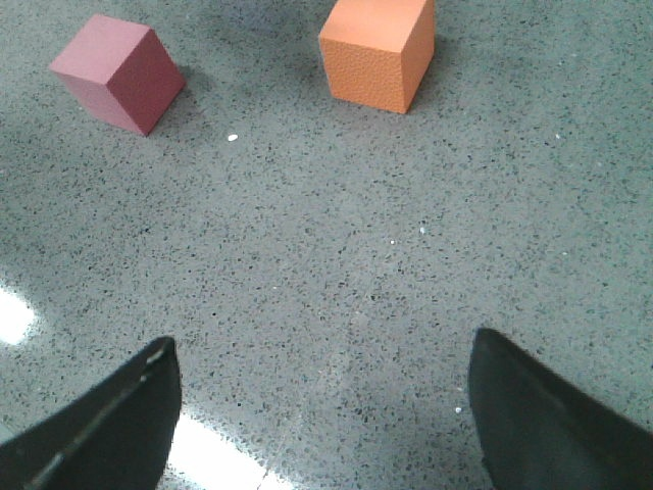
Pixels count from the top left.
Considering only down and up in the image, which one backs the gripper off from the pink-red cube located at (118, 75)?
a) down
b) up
a

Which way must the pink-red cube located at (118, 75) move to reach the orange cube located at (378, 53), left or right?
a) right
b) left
a

